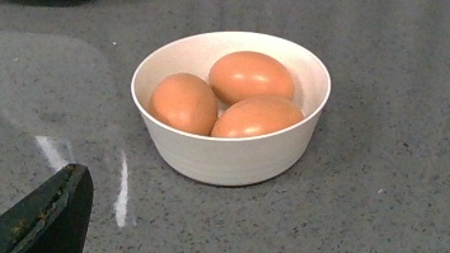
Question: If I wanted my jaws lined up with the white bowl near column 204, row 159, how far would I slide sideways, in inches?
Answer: Maybe 1.2 in left.

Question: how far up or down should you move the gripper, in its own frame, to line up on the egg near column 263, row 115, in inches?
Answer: Move 3.7 in down.

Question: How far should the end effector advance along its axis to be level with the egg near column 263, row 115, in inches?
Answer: Around 5.9 in to go.

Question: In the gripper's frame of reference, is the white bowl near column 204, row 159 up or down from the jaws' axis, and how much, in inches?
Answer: Shift 4.3 in down.

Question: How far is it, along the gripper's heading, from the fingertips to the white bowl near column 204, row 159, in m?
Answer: About 0.133 m, forward only.

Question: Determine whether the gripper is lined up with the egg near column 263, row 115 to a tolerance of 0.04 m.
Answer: no

